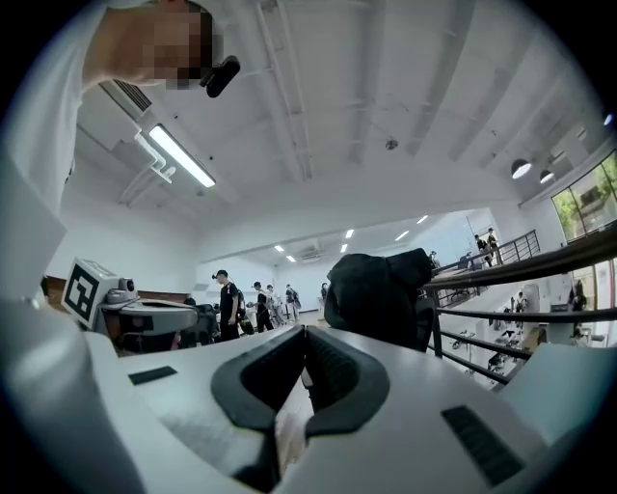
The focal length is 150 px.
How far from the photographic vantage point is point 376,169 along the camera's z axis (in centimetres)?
283.8

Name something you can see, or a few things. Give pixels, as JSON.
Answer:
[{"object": "clothing", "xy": [381, 295]}]

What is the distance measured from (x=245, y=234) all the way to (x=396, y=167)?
369.0cm

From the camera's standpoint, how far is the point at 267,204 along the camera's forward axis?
290.7 centimetres

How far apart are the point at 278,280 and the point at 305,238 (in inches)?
154.52

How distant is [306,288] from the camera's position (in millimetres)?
5870

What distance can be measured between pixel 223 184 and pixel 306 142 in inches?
66.50

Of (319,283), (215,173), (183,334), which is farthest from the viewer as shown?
(319,283)

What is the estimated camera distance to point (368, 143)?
2.35m

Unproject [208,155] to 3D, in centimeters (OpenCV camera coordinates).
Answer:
(-165.5, -157.0, 185.3)

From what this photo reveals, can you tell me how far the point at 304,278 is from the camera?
599.8 centimetres

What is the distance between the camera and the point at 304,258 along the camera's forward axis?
5697 millimetres

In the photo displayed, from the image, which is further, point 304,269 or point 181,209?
point 304,269

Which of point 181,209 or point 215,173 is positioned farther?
point 181,209

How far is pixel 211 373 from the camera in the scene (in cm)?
6.3

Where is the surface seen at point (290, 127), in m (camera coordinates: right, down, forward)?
(-0.274, -1.780, 1.719)

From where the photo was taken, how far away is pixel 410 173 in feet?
9.01

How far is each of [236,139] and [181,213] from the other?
212.2 cm
